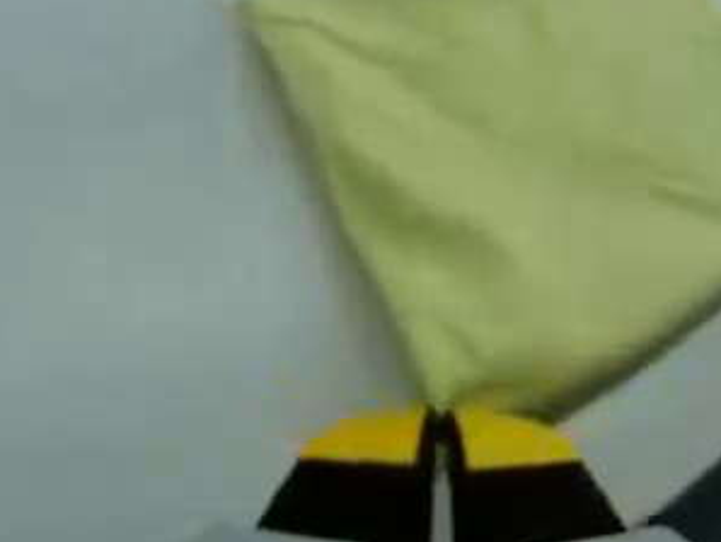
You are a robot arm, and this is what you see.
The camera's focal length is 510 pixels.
pixel column 659, row 238 range from camera (millimeters) = 187
Euclidean distance pixel column 90, row 197 to pixel column 172, row 301 (millimeters) = 51
pixel column 90, row 197 z distance from camera (millimeters) = 165
distance from camera to pixel column 601, row 269 (millimeters) = 175
